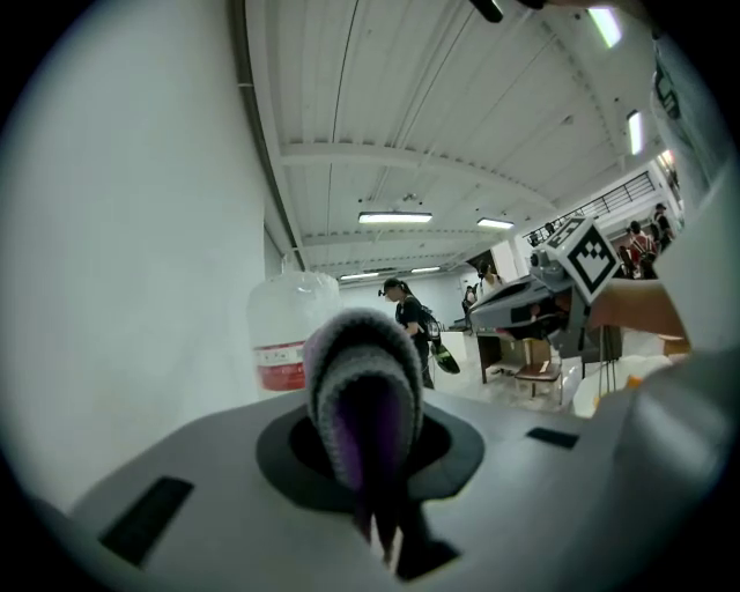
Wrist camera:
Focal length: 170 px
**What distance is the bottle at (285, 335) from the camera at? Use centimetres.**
33.8 cm

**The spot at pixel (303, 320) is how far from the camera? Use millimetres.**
360 mm

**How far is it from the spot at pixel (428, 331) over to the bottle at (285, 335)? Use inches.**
62.4 in

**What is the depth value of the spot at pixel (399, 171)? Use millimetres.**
1860 mm

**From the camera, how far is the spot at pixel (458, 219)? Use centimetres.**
329.4 cm

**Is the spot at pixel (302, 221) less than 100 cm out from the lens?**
no

